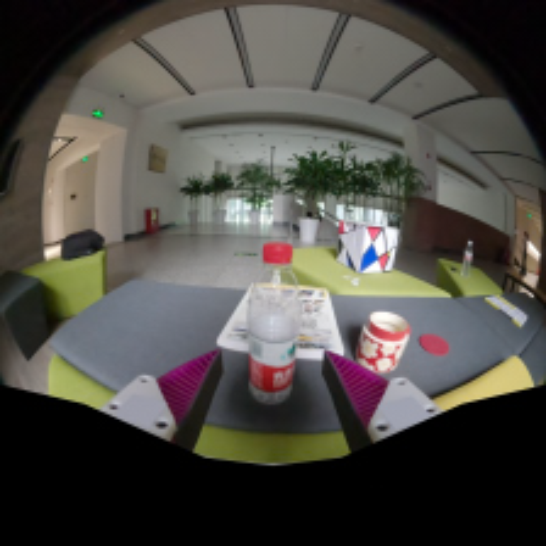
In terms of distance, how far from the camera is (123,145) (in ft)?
9.21

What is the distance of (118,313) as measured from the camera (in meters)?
0.46

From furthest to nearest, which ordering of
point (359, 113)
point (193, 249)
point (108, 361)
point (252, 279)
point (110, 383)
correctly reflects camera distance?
point (359, 113) > point (193, 249) > point (252, 279) > point (108, 361) > point (110, 383)

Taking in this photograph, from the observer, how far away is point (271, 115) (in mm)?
4492

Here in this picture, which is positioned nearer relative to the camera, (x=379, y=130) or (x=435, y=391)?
(x=435, y=391)

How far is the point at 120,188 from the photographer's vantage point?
314.7 centimetres

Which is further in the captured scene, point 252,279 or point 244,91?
point 244,91

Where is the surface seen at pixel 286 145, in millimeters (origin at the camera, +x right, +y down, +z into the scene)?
(464, -4527, 6627)

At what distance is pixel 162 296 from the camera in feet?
1.94

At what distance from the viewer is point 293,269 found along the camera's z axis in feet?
3.23

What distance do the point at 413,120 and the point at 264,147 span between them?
5.54m

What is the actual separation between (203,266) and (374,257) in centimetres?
182.0

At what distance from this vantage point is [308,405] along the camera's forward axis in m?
0.27

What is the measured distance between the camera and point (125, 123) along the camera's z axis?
8.454ft

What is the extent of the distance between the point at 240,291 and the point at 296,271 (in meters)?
0.37

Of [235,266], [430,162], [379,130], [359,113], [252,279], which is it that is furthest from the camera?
[379,130]

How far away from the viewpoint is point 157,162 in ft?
13.53

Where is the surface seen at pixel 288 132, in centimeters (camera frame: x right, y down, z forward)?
(46.4, -417.3, 539.1)

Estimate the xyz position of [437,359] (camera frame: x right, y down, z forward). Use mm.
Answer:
(360, 192, 328)

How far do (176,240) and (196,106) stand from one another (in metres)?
3.13

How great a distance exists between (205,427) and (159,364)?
0.16 metres

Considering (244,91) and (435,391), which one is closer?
(435,391)

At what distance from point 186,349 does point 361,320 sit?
425 mm
